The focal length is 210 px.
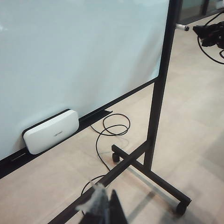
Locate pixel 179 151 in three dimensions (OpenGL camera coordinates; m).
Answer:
(0.457, -0.266, -1.397)

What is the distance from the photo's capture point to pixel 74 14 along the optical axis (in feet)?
1.423

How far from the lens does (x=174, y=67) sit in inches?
97.26

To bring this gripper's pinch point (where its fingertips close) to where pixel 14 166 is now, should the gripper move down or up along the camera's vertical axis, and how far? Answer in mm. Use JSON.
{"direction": "down", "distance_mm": 77}

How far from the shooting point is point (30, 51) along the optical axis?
1.328ft

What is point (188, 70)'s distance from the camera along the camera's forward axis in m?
2.396

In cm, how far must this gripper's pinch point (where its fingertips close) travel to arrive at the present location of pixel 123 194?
114.4

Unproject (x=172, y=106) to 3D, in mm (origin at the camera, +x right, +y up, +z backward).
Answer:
(534, 47, -1821)

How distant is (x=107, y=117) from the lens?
171.6 cm

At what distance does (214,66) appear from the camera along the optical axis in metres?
2.493

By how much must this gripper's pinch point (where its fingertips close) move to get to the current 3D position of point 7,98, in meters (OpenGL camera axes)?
(-0.192, 0.064, -0.319)

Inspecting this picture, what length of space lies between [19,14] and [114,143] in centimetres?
118.4

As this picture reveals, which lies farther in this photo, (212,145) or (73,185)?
(212,145)

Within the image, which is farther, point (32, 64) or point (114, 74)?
point (114, 74)

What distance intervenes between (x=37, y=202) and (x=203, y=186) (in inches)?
35.96

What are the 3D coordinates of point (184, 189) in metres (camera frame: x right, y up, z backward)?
(0.407, -0.436, -1.164)

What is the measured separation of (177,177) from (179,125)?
0.494m

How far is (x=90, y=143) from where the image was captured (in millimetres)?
1480

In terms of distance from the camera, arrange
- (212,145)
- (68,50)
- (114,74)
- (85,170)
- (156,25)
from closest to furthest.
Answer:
(68,50) → (114,74) → (156,25) → (85,170) → (212,145)

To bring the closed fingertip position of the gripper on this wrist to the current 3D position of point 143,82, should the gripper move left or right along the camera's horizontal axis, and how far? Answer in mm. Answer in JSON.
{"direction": "right", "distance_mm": 112}

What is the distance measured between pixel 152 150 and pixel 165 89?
3.701 ft

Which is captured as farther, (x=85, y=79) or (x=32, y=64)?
(x=85, y=79)

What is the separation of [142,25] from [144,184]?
90.0cm

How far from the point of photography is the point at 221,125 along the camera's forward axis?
159.6 centimetres

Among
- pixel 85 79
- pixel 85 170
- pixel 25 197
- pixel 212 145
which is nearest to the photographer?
pixel 85 79

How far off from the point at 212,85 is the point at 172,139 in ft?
3.267

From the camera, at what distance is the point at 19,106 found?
0.440 meters
